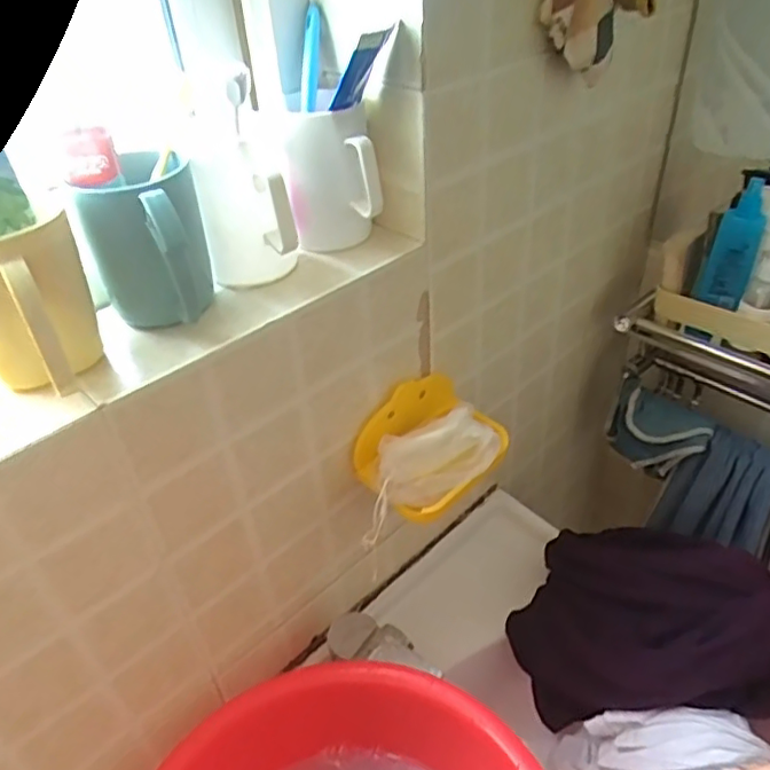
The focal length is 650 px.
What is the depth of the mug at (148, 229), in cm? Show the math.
Opposite edges: (122, 153), (162, 327)
True size ≈ 12.8 cm
Size in pixels = sqrt((162 - 122)^2 + (327 - 153)^2) = 179 px
Distance = focal length * true size / size in pixels = 650 * 12.8 / 179 = 46.5 cm
